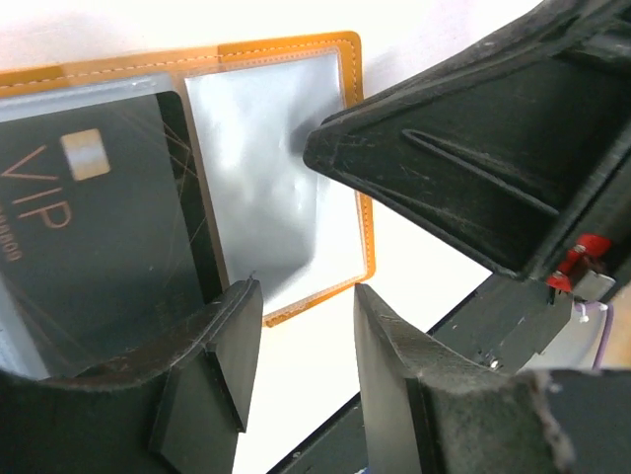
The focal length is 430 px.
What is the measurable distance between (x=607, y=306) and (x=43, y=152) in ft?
1.779

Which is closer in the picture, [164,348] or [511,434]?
[511,434]

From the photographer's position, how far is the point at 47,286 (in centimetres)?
11.3

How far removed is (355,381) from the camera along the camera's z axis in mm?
229

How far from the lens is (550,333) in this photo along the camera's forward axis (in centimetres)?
38.7

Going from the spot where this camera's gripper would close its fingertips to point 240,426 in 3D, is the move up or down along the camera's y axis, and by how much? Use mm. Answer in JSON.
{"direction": "down", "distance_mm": 32}

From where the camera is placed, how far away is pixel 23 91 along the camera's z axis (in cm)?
10.3

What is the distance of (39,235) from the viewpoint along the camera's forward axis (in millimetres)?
109

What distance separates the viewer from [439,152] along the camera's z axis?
124mm

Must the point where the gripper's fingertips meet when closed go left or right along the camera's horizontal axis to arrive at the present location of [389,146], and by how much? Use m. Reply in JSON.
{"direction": "right", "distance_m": 0.026}

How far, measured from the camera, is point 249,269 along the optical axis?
161mm

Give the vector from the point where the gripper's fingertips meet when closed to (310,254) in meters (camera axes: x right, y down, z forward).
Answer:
(0.001, -0.011, 0.029)

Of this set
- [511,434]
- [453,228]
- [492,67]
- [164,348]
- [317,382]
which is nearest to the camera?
[511,434]

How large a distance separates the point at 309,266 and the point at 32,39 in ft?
0.387

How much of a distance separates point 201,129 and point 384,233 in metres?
0.104

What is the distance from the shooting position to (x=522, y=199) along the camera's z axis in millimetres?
119

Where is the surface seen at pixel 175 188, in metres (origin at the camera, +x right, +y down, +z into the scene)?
(-0.043, -0.015, 0.130)

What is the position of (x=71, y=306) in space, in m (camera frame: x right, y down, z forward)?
(-0.067, 0.019, 0.118)

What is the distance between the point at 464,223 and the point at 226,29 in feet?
0.306

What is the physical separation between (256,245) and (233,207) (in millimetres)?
19

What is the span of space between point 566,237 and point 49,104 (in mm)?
138

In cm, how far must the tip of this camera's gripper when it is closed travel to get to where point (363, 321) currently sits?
4.3

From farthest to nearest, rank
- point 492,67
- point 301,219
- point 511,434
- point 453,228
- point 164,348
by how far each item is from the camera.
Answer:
point 301,219, point 453,228, point 492,67, point 164,348, point 511,434

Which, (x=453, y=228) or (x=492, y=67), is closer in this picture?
(x=492, y=67)

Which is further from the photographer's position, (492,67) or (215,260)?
(215,260)

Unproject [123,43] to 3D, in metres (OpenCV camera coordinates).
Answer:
(-0.051, -0.052, 0.115)

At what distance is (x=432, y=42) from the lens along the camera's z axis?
0.605ft
